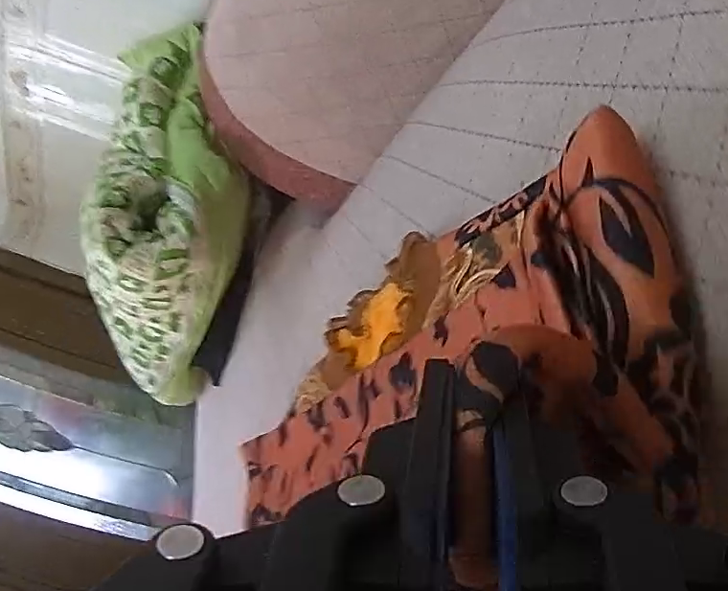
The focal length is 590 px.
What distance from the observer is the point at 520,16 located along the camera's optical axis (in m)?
0.35

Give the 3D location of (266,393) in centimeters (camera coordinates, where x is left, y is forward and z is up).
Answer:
(10.8, 64.0, -10.8)

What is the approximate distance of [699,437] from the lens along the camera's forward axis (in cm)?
15.1

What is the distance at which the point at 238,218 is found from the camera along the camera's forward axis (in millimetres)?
659

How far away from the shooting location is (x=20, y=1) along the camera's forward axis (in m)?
0.80

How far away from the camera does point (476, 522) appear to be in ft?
0.30

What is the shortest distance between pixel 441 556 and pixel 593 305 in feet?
0.40

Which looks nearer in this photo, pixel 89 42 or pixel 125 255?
pixel 125 255

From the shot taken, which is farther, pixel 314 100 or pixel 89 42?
pixel 89 42

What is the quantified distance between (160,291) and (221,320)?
0.16m

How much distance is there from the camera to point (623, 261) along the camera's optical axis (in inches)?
6.56

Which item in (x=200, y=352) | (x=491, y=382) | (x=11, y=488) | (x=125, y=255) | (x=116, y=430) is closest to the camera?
(x=491, y=382)

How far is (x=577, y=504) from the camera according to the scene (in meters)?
0.08

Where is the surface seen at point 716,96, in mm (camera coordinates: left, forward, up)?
(-125, 175, 70)

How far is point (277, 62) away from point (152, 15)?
46.9 cm

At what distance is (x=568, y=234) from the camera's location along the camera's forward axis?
186 mm

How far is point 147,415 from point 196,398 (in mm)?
450

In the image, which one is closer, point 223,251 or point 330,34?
point 330,34

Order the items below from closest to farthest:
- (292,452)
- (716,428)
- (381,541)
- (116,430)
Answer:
1. (381,541)
2. (716,428)
3. (292,452)
4. (116,430)

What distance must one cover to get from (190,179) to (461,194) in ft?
1.20

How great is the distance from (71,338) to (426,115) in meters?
1.22

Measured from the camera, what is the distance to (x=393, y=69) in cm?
45.7

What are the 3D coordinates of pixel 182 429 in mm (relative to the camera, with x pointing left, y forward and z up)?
(449, 1377, -334)
